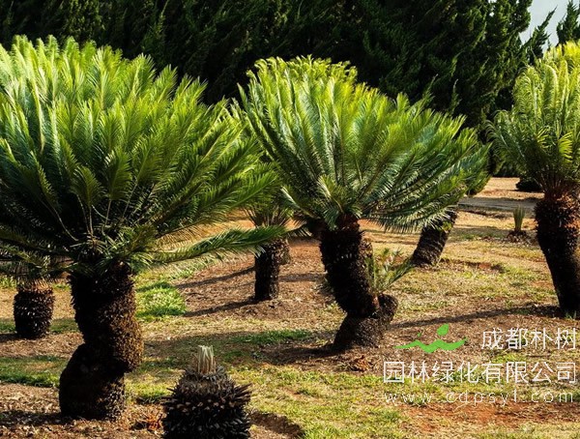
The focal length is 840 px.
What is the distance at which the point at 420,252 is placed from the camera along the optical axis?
1596cm

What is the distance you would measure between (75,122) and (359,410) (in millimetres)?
3841

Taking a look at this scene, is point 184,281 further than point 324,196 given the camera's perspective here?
Yes

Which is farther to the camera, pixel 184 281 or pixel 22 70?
pixel 184 281

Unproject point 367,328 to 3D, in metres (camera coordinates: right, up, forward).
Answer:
(0.98, -1.36, 10.49)

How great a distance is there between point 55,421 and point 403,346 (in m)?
4.76

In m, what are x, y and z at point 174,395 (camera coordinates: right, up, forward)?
(-0.89, -1.35, 6.46)

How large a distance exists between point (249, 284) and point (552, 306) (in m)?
5.43

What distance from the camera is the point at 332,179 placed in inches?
388

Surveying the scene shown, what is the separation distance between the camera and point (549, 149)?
11.6m

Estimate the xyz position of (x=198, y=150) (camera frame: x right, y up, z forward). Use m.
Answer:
(-0.79, 0.59, 7.19)

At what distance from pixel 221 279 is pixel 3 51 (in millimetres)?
8790

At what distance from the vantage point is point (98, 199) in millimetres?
6859

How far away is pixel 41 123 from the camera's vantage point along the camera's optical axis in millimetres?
6816

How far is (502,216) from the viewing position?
75.3ft

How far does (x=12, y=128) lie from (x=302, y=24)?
59.1 feet

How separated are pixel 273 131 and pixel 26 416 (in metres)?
4.24

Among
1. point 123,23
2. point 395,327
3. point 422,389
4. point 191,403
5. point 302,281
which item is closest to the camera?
point 191,403

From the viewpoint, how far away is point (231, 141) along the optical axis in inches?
294

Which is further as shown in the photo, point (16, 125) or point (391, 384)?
point (391, 384)

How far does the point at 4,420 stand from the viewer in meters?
7.28

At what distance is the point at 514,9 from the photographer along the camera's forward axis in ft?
92.0

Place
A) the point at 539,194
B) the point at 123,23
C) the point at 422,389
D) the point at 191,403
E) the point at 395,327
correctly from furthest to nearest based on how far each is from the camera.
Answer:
the point at 539,194 > the point at 123,23 > the point at 395,327 > the point at 422,389 > the point at 191,403
